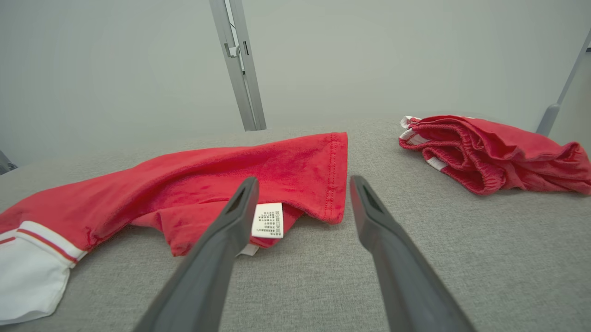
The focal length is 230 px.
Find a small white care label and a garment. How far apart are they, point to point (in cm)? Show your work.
Small white care label: at (268, 222), depth ≈ 18.6 cm
Garment: at (497, 157), depth ≈ 20.5 cm
Difference in the image plane ≈ 21.7 cm
Depth difference = 20.5 − 18.6 = 1.9 cm
Distance = √(difference in the image plane² + depth difference²) = √(21.7² + 1.9²) = 21.8 cm
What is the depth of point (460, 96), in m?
0.696
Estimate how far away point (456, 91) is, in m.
0.689
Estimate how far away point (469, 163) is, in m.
0.231
